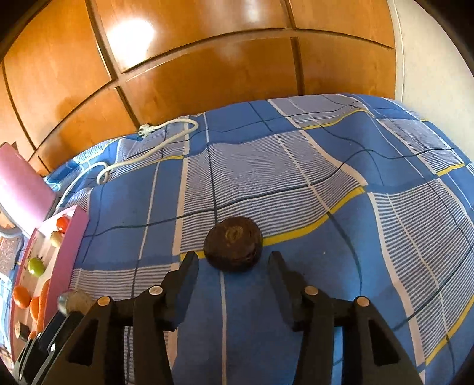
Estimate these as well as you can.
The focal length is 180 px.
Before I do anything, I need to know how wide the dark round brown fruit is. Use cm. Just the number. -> 4.1
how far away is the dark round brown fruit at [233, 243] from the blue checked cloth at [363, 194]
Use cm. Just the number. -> 12.6
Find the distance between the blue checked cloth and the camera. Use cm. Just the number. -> 13.7
